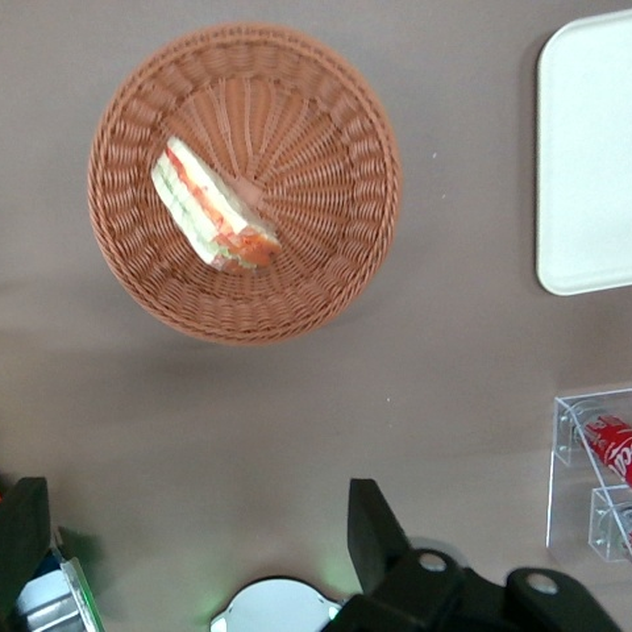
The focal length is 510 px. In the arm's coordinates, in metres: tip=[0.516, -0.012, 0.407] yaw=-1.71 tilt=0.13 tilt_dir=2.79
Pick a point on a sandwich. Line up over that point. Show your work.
Sandwich: pixel (211, 212)
Where the gripper would land: (236, 265)
Error right in the picture ≈ -0.018 m
Error up in the picture ≈ 0.063 m
Picture right, in the arm's axes = (cos(yaw), sin(yaw)) = (cos(-1.71), sin(-1.71)) = (-0.139, -0.990)
Picture up, in the arm's axes = (-sin(yaw), cos(yaw)) = (0.990, -0.139)
Move = error right * picture right + error up * picture up = -0.018 * (-0.139, -0.990) + 0.063 * (0.990, -0.139) = (0.065, 0.009) m
New position = tip + move = (0.516, -0.012) + (0.065, 0.009) = (0.581, -0.003) m
Distance to move = sqrt(0.065^2 + 0.009^2) = 0.066 m
Lined up before the move (within 0.02 m)? 0.066 >= 0.02, so no
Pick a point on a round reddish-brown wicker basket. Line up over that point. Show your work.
Round reddish-brown wicker basket: pixel (342, 145)
Where the gripper would land: (236, 265)
Error right in the picture ≈ 0.105 m
Error up in the picture ≈ 0.120 m
Picture right, in the arm's axes = (cos(yaw), sin(yaw)) = (cos(-1.71), sin(-1.71)) = (-0.139, -0.990)
Picture up, in the arm's axes = (-sin(yaw), cos(yaw)) = (0.990, -0.139)
Move = error right * picture right + error up * picture up = 0.105 * (-0.139, -0.990) + 0.120 * (0.990, -0.139) = (0.104, -0.121) m
New position = tip + move = (0.516, -0.012) + (0.104, -0.121) = (0.620, -0.133) m
Distance to move = sqrt(0.104^2 + (-0.121)^2) = 0.160 m
Lined up before the move (within 0.02 m)? 0.160 >= 0.02, so no
